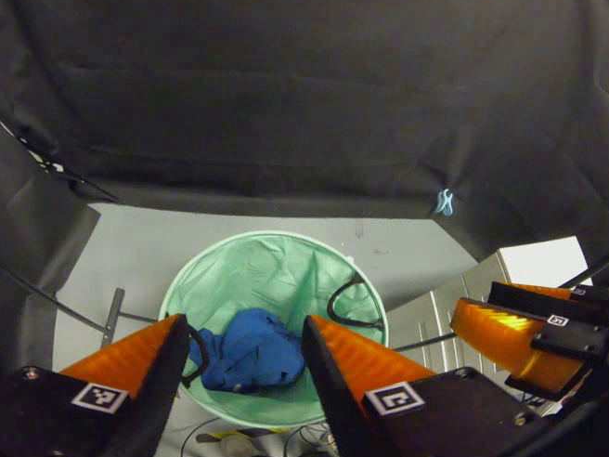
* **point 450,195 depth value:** 39.6 in
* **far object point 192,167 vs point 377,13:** point 192,167
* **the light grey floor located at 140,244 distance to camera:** 32.1 in
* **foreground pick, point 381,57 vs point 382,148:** point 381,57
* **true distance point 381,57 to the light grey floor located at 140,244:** 34.6 in
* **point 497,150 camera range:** 31.2 in
